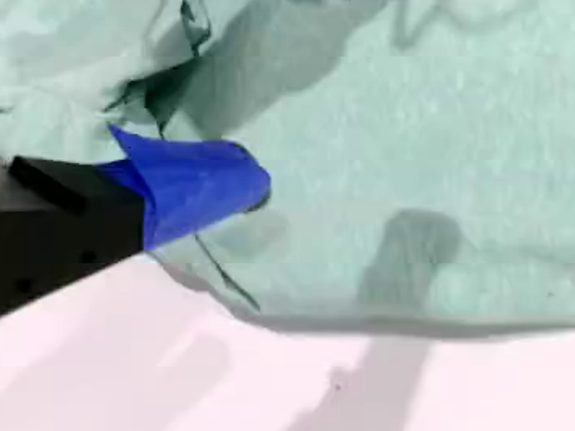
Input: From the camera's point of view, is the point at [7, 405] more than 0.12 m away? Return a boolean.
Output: true
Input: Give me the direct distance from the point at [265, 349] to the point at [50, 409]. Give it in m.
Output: 0.06 m
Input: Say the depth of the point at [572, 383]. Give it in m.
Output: 0.14 m
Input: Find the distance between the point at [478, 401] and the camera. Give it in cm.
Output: 15 cm
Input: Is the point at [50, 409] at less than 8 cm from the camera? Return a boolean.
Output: false
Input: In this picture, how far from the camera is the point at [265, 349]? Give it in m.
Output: 0.18 m
